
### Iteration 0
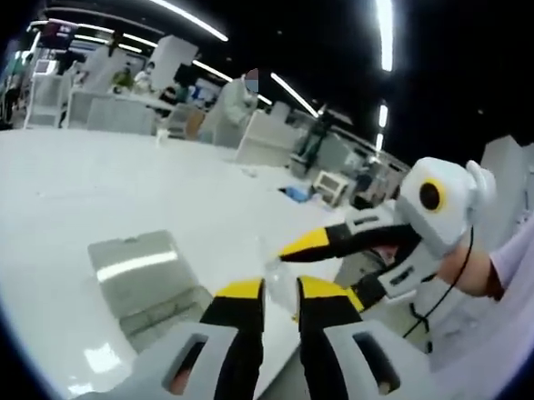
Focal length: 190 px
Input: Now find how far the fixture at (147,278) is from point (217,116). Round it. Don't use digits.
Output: One hundred forty-six centimetres.
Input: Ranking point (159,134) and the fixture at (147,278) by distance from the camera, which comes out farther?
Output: Point (159,134).
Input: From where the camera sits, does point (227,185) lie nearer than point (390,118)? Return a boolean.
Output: True
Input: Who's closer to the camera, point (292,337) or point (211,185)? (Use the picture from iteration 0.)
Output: Point (292,337).
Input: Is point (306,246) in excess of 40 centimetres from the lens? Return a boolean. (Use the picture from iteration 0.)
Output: False

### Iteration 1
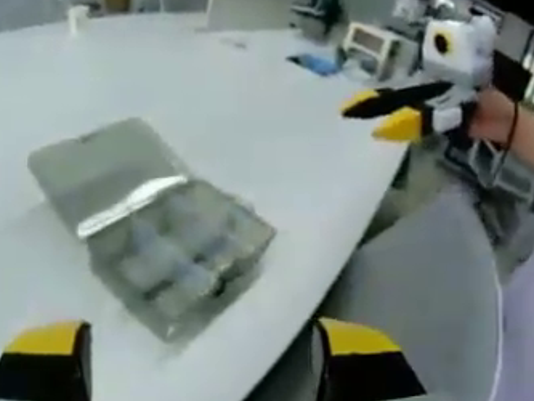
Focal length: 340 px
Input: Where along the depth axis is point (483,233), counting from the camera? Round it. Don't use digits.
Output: Twenty-seven centimetres.
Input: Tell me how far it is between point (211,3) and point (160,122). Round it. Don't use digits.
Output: Eighty centimetres.
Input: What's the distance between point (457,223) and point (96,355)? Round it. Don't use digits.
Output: Thirty-six centimetres.
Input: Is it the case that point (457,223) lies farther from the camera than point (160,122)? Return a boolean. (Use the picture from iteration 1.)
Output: False
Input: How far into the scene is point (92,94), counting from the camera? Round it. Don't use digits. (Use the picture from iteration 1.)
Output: Fifty-eight centimetres.
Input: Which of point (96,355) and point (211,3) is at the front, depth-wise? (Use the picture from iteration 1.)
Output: Point (96,355).
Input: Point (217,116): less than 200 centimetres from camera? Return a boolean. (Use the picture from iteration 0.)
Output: True
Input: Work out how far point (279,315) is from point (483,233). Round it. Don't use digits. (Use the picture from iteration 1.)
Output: Twenty-two centimetres.
